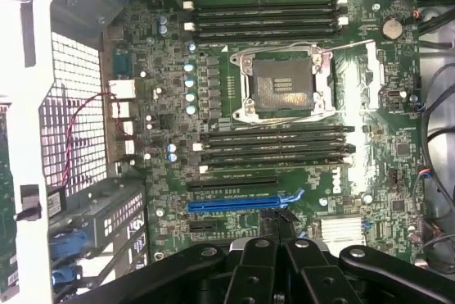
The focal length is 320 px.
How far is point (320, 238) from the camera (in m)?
0.327
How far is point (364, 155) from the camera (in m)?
0.329
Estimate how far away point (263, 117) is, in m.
0.322
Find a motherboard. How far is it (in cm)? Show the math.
Pixel: (275, 100)
Endpoints: (133, 129), (417, 126)
Size in the image = sqrt((417 - 133)^2 + (129 - 126)^2) = 284 px
Actual size: about 28.6 cm
Distance = focal length * actual size / size in the image = 320 * 28.6 / 284 = 32.2 cm
